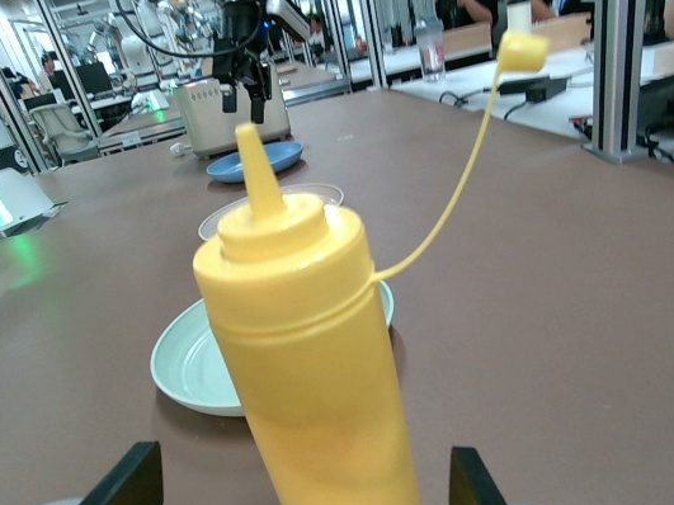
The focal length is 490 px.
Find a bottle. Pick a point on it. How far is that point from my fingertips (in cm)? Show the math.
Where the fingertips would meet: at (311, 457), depth: about 16.4 cm
Bottle: at (284, 273), depth: about 14.2 cm
Forward = object depth - fingertip depth = 14.2 - 16.4 = -2.2 cm
Right of the fingertips: about -0.6 cm
Down from the fingertips: about -6.1 cm
Straight-line distance = sqrt(forward^2 + right^2 + down^2) = sqrt((-2.2)^2 + (-0.6)^2 + (-6.1)^2) = 6.5 cm
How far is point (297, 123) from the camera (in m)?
1.38
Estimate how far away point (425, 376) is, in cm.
33.9
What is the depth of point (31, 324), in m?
0.55
